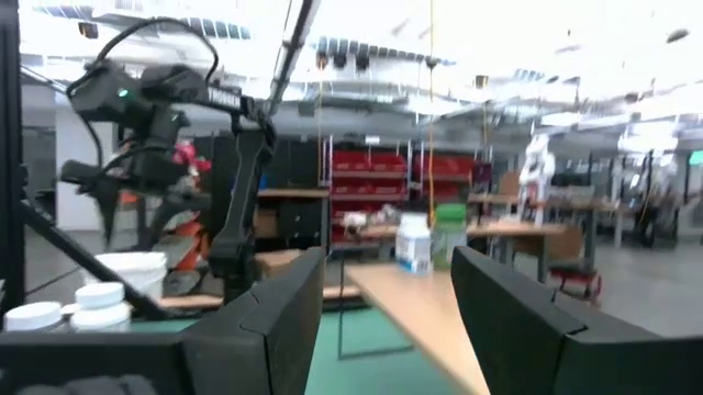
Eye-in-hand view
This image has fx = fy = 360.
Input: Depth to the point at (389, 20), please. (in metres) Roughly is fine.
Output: ~3.57m
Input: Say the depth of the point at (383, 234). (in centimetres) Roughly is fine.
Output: ~258cm
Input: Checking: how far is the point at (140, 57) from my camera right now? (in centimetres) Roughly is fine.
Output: ~391cm
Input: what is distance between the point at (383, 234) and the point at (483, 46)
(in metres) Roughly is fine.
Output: ~2.77m
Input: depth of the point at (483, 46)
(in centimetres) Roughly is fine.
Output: ~402cm
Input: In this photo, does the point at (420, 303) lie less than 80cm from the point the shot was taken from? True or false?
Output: True
